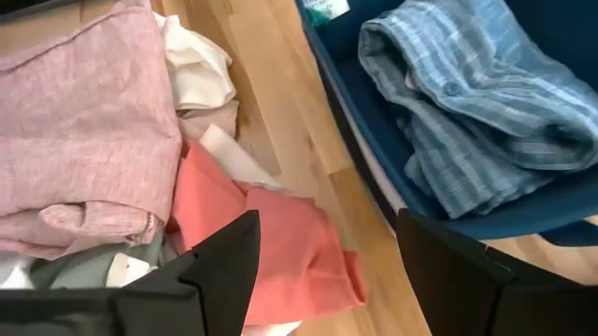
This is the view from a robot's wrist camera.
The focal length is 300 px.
The side of the gripper that the hot pink cloth at column 279, row 252 is on is the left.
Moving straight along its axis, the tool tip reaches the level of the hot pink cloth at column 279, row 252 after ten centimetres.
The gripper's vertical error to the hot pink cloth at column 279, row 252, expressed in its own frame, is nine centimetres down.
